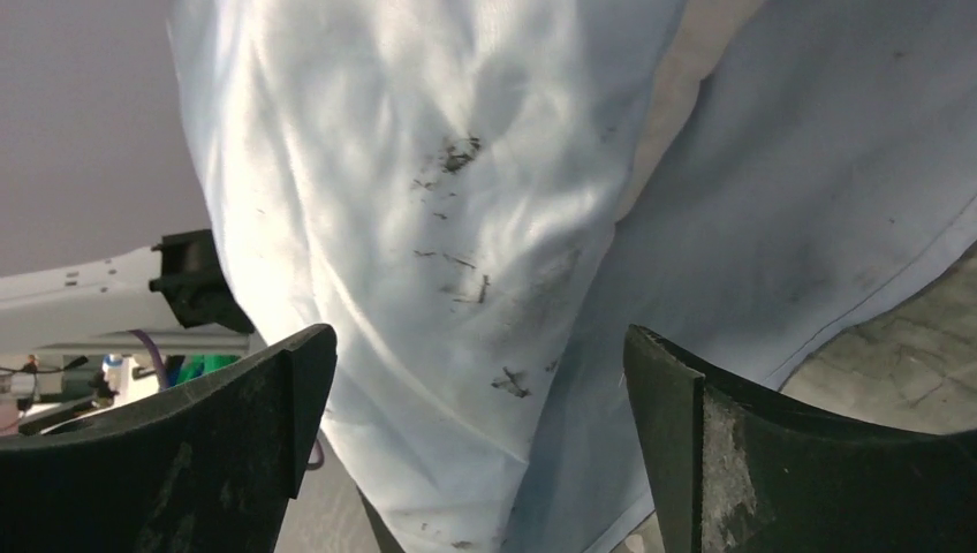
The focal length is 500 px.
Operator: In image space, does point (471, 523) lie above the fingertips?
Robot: No.
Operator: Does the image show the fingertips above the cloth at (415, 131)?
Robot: No.
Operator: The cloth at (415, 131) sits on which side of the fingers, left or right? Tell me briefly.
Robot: Should be left.
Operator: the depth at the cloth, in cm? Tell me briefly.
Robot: It's roughly 14.4 cm from the lens.
